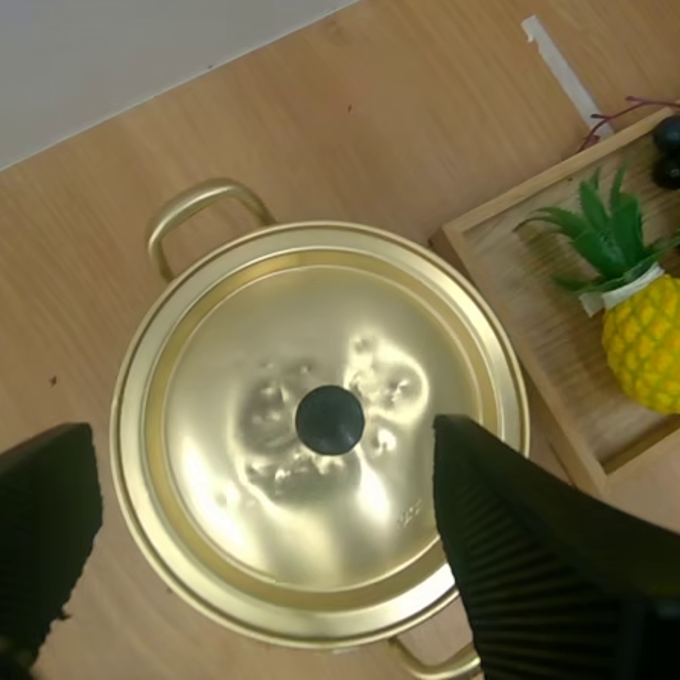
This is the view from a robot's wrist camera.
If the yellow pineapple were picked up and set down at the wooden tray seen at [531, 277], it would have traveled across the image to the left.
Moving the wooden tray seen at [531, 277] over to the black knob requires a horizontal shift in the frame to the left.
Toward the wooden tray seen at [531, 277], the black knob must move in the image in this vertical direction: up.
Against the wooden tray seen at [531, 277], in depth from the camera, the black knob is closer.
